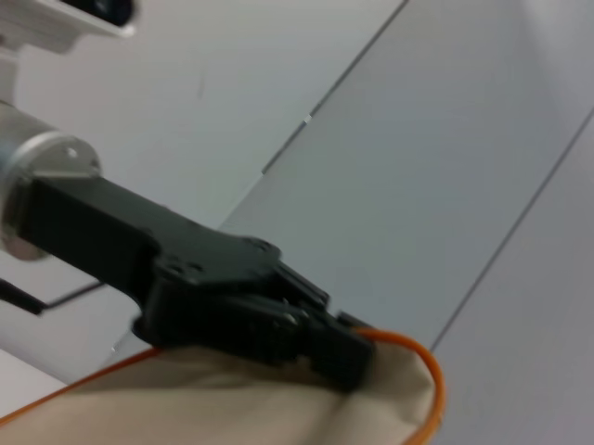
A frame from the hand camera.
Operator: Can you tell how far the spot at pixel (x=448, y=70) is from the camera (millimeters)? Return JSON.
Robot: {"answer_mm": 751}
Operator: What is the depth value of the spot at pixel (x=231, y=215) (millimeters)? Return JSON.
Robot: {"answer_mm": 855}
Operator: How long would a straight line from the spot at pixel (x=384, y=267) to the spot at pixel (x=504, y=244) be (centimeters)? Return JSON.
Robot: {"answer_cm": 13.3}
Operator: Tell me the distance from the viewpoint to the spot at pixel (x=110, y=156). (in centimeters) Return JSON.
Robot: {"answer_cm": 73.3}
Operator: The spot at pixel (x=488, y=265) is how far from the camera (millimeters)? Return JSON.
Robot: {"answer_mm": 591}
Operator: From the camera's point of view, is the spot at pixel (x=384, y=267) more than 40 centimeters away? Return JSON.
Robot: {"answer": true}
